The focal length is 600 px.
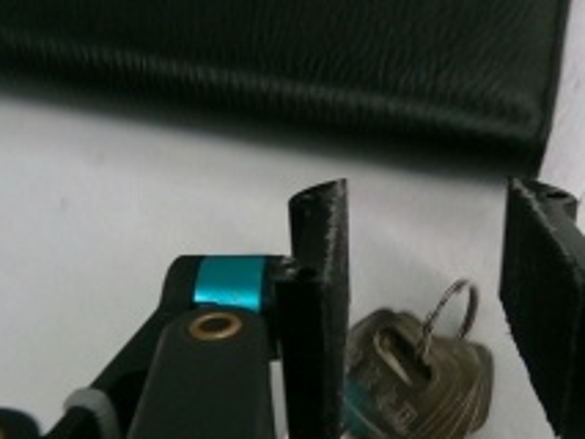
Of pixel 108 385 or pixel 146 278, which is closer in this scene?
pixel 108 385

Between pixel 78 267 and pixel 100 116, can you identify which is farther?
pixel 100 116

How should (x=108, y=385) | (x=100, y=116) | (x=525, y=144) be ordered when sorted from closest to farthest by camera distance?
1. (x=108, y=385)
2. (x=525, y=144)
3. (x=100, y=116)

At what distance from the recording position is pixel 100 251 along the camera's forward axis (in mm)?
149

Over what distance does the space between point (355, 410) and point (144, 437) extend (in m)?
0.050

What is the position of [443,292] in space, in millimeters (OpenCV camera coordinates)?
(33, 16, 128)

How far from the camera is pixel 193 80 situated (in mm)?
149

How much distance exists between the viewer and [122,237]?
0.150m

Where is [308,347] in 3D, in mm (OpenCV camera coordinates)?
(2, 17, 80)

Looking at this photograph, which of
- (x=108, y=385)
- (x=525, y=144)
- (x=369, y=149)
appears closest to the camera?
(x=108, y=385)

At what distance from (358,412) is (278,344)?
0.027 m

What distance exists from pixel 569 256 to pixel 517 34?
0.077 m

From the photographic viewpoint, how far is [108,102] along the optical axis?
0.172 meters

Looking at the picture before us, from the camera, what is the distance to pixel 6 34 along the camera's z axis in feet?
0.544

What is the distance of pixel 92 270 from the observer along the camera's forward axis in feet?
0.484

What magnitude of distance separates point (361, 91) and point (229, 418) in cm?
9.4

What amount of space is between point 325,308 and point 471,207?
0.070m

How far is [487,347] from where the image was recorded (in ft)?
0.393

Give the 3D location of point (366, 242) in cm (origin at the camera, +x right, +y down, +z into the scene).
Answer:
(1.7, 0.5, 13.7)

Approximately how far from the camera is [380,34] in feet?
0.469

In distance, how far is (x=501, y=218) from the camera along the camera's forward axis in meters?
0.134

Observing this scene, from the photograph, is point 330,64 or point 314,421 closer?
point 314,421

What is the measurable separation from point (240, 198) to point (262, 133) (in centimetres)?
2.0
